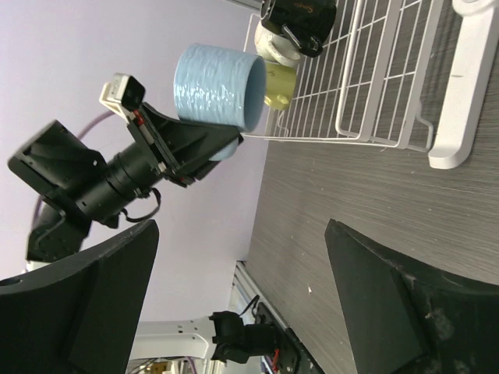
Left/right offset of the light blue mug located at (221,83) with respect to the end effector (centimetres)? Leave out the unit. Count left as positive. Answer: +2.4
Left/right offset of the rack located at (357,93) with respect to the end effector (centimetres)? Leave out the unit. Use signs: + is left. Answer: -18.6
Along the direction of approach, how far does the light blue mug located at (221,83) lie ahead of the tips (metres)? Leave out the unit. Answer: 0.216
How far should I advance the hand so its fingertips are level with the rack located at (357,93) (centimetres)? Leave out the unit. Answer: 36.0
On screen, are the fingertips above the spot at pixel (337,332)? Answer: yes
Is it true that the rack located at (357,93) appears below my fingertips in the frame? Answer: no
